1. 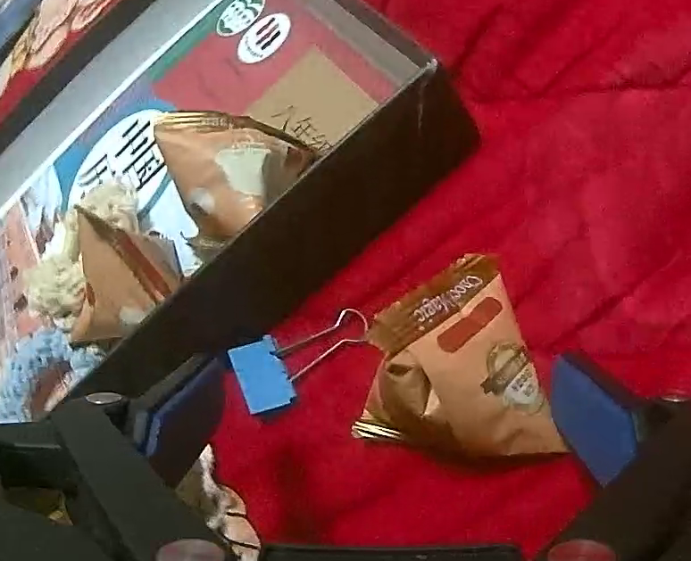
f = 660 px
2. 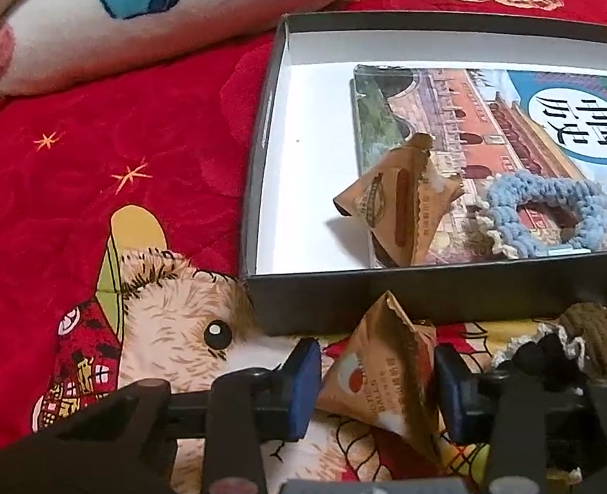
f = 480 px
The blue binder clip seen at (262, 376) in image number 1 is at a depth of 21.2 cm.
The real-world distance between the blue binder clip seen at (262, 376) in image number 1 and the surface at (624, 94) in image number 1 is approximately 14.7 cm.
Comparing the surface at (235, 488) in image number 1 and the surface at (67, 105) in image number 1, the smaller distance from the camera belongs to the surface at (235, 488) in image number 1.
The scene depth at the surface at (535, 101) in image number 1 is 21.1 cm.
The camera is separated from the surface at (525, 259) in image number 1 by 18.8 cm.
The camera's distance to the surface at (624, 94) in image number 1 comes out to 19.2 cm.
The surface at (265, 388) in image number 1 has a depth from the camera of 20.9 cm.
